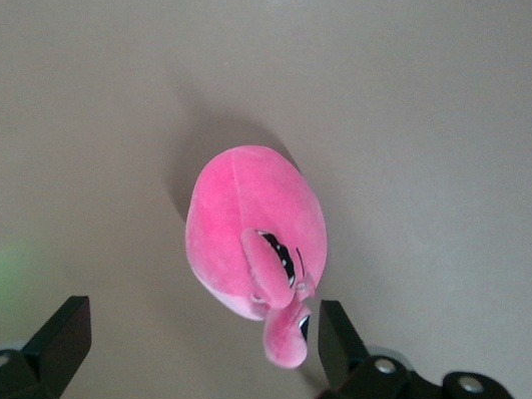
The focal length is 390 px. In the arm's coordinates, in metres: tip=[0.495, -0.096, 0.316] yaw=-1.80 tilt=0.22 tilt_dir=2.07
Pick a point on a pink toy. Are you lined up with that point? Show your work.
Pink toy: at (256, 233)
Spot straight below the gripper: (250, 202)
Error right in the picture ≈ 0.009 m
Error up in the picture ≈ -0.012 m
Picture right, in the arm's axes = (cos(yaw), sin(yaw)) = (cos(-1.80), sin(-1.80)) = (-0.227, -0.974)
Picture up, in the arm's axes = (-sin(yaw), cos(yaw)) = (0.974, -0.227)
Move = error right × picture right + error up × picture up = 0.009 × (-0.227, -0.974) + (-0.012) × (0.974, -0.227) = (-0.014, -0.006) m
New position = tip + move = (0.495, -0.096) + (-0.014, -0.006) = (0.481, -0.102) m
Length of the move = √((-0.014)² + (-0.006)²) = 0.015 m
Lined up (within 0.02 m)? 0.015 < 0.02, so yes
